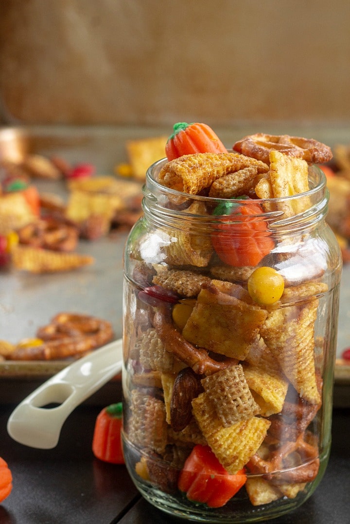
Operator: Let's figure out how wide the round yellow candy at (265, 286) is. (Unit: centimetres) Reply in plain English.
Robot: Probably around 1.3 centimeters.
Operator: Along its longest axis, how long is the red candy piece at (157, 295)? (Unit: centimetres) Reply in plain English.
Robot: Roughly 1.5 centimeters at its longest.
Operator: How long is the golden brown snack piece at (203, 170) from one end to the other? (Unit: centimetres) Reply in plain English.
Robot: 3.9 centimeters, roughly.
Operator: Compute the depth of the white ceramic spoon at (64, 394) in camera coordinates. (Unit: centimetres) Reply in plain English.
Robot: Approximately 45.6 centimeters.
